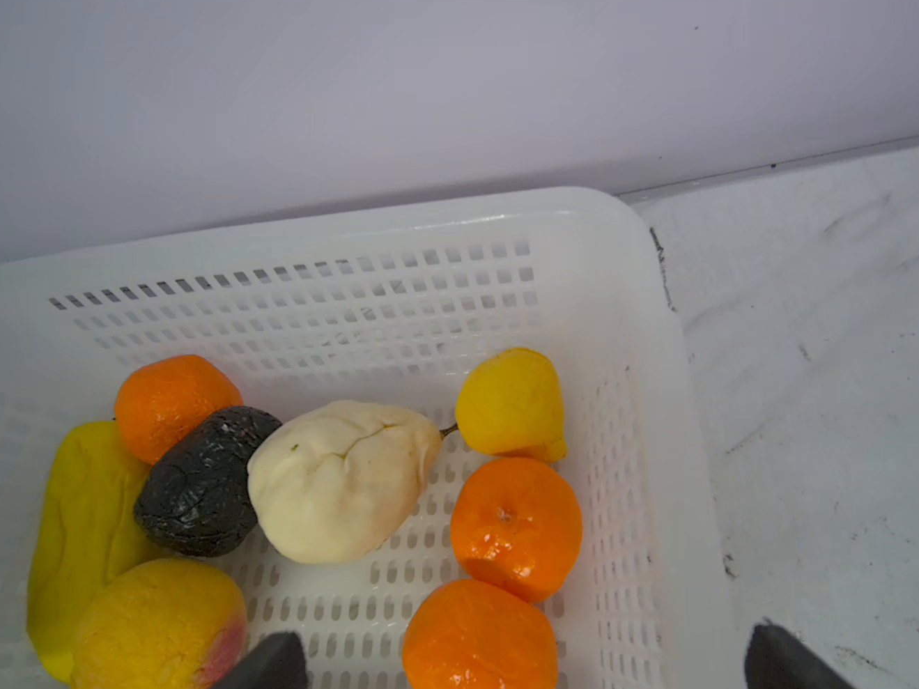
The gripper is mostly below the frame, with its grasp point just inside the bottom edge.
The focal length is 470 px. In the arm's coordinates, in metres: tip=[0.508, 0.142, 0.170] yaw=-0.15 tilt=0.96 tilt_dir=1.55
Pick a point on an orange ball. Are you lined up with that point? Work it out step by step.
Orange ball: at (516, 527)
Going straight down, the gripper lands at: (570, 647)
Offset right in the picture ~ -0.016 m
Offset up in the picture ~ 0.042 m
Picture right, in the arm's axes = (cos(yaw), sin(yaw)) = (cos(-0.15), sin(-0.15)) = (0.989, -0.149)
Picture up, in the arm's axes = (-sin(yaw), cos(yaw)) = (0.149, 0.989)
Move = offset right * picture right + offset up * picture up = -0.016 * (0.989, -0.149) + 0.042 * (0.149, 0.989) = (-0.010, 0.044) m
New position = tip + move = (0.508, 0.142) + (-0.010, 0.044) = (0.498, 0.186) m
Length of the move = sqrt((-0.010)**2 + 0.044**2) = 0.045 m
Lined up (within 0.02 m)? 0.045 >= 0.02, so no
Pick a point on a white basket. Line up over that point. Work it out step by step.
White basket: at (363, 306)
Going straight down, the gripper lands at: (570, 647)
Offset right in the picture ~ -0.091 m
Offset up in the picture ~ 0.145 m
Picture right, in the arm's axes = (cos(yaw), sin(yaw)) = (cos(-0.15), sin(-0.15)) = (0.989, -0.149)
Picture up, in the arm's axes = (-sin(yaw), cos(yaw)) = (0.149, 0.989)
Move = offset right * picture right + offset up * picture up = -0.091 * (0.989, -0.149) + 0.145 * (0.149, 0.989) = (-0.068, 0.157) m
New position = tip + move = (0.508, 0.142) + (-0.068, 0.157) = (0.440, 0.299) m
Length of the move = sqrt((-0.068)**2 + 0.157**2) = 0.171 m
Lined up before the move (within 0.02 m)? 0.171 >= 0.02, so no
